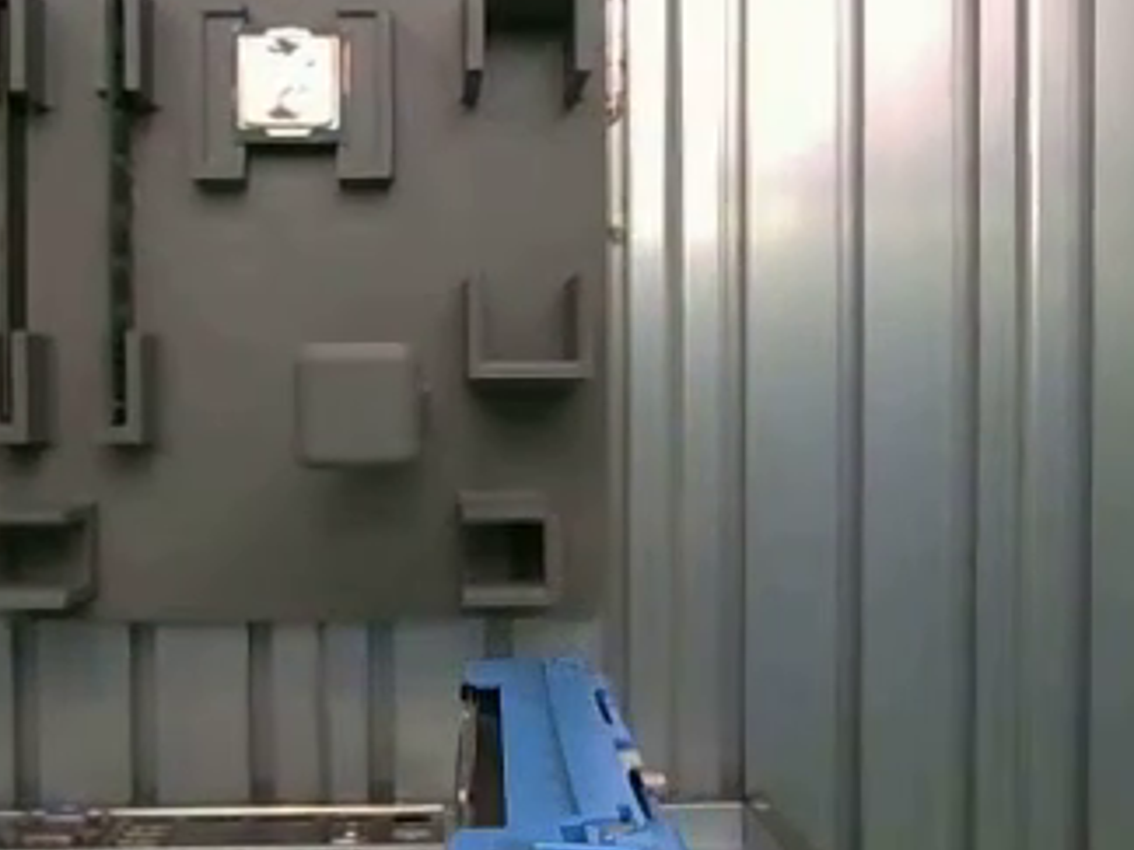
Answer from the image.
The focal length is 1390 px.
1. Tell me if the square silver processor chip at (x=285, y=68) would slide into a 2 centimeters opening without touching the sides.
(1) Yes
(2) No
2
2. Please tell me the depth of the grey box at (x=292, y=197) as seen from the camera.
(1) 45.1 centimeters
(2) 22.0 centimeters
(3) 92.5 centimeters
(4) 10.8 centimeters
1
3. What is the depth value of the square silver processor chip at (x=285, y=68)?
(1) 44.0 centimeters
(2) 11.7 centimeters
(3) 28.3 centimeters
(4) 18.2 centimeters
1
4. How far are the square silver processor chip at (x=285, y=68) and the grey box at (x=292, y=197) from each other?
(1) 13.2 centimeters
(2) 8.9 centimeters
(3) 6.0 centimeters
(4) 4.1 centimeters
4
